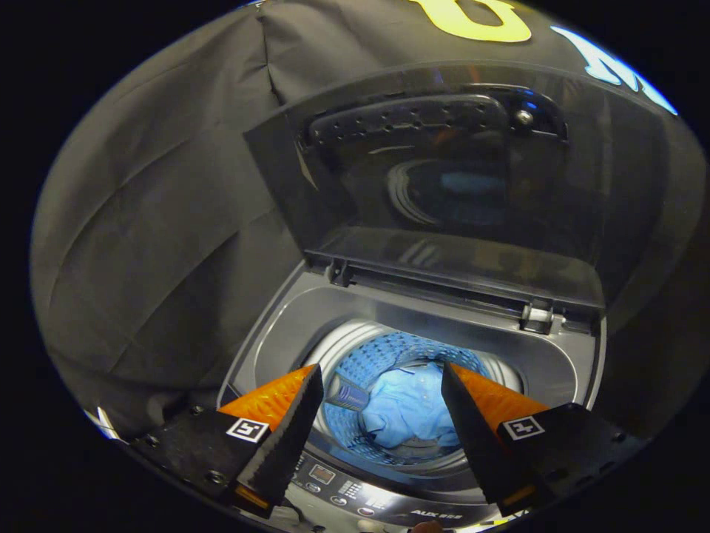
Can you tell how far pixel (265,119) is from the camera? Approx. 0.164 m
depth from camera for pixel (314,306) Approx. 0.283 m
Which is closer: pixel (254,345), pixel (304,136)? Pixel (304,136)
